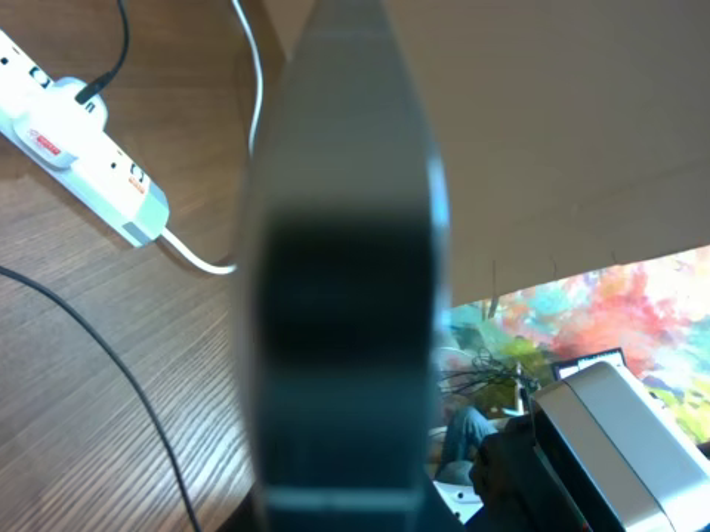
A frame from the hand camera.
What's the camera depth reading for the surface at column 679, row 59? A rough figure will do. Write numbers in words.
Seventy-two centimetres
Could you work out the distance between the surface at column 604, row 40 and the surface at column 564, row 101? A rough figure will do. Write numbers in words.
Ten centimetres
Determine whether the surface at column 641, row 334 or the surface at column 564, row 101 is closer to the camera.
The surface at column 564, row 101
